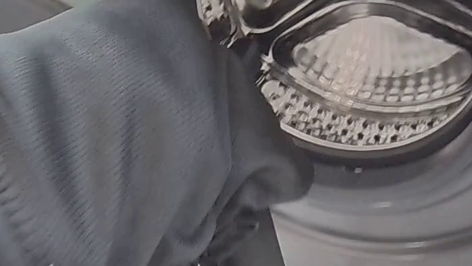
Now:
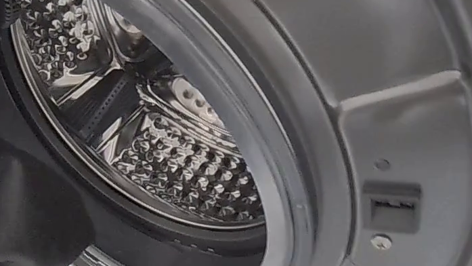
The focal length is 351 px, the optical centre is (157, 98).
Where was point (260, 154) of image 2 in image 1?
out of view
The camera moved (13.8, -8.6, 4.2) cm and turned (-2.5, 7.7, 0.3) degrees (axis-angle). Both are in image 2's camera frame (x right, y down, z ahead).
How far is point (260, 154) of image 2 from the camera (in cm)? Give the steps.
In image 1: out of view, so can't triangulate
Depth ≈ 13.2 cm
